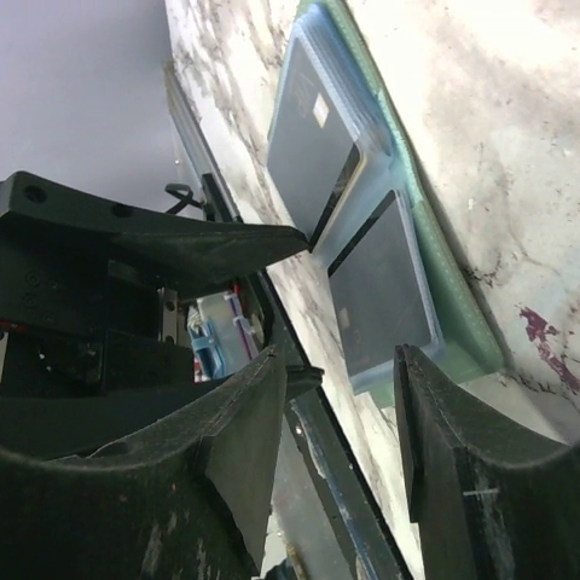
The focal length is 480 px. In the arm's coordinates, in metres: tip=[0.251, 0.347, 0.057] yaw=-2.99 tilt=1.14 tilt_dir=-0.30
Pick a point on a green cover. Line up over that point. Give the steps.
Green cover: pixel (473, 353)
Spot straight below the gripper: (414, 333)
Offset right in the image: about 0.018 m
Offset up in the image: about 0.000 m
Image right, in the arm's axes = (cos(yaw), sin(yaw)) = (cos(-2.99), sin(-2.99)) = (-0.989, -0.151)
Image up, in the arm's axes = (-sin(yaw), cos(yaw)) = (0.151, -0.989)
Move = offset right * image right + offset up * image up = 0.018 * (-0.989, -0.151) + 0.000 * (0.151, -0.989) = (-0.018, -0.003) m
New position = tip + move = (0.251, 0.347) + (-0.018, -0.003) = (0.233, 0.344) m
Distance to move = sqrt((-0.018)^2 + (-0.003)^2) = 0.018 m
Lined up before the move (within 0.02 m)? 0.018 < 0.02, so yes
